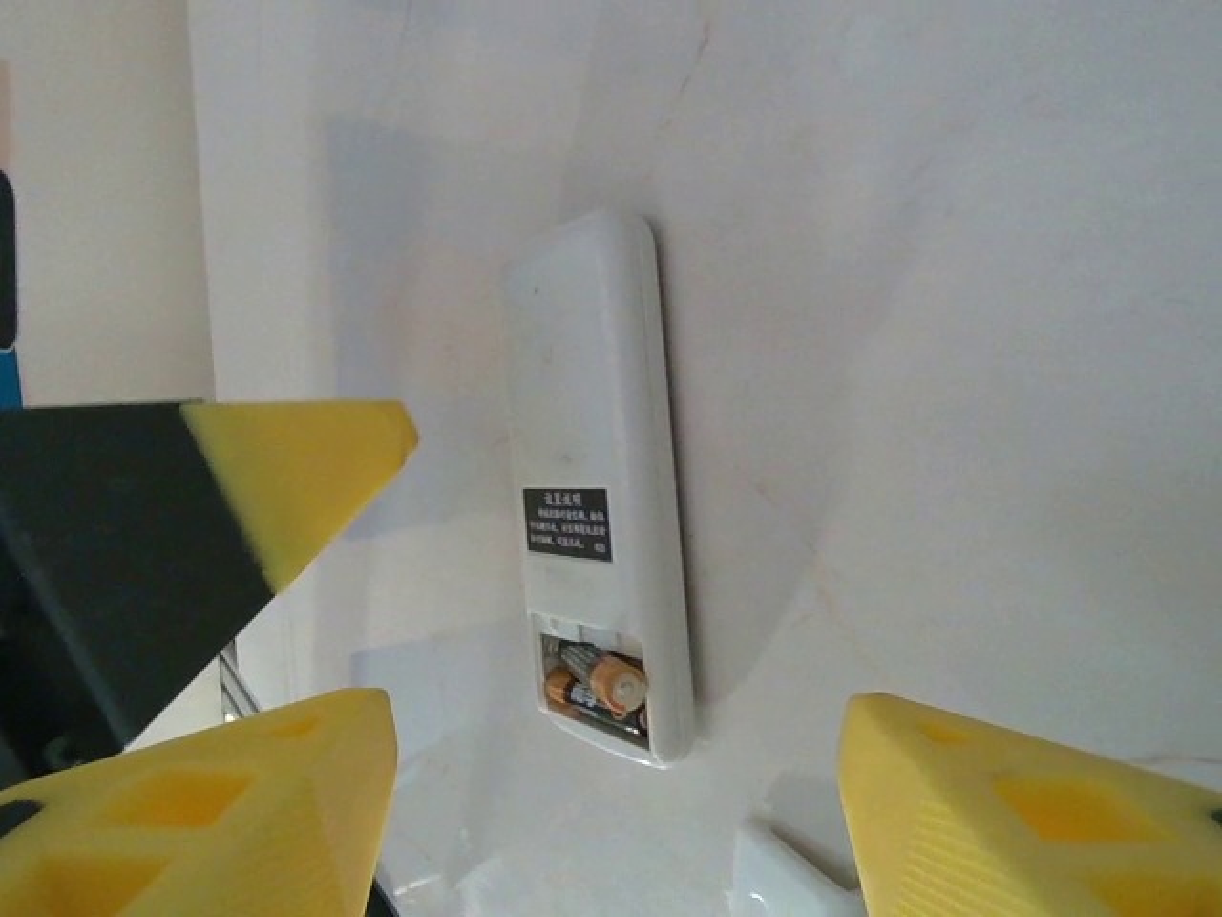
1. Sanity check: how long is the remote control at (594, 459) really? No need to be exact.
I'd say 0.13 meters.
2. how far the remote control at (594, 459) from the loose cover at (795, 870)
No need to be exact.
They're about 0.10 meters apart.
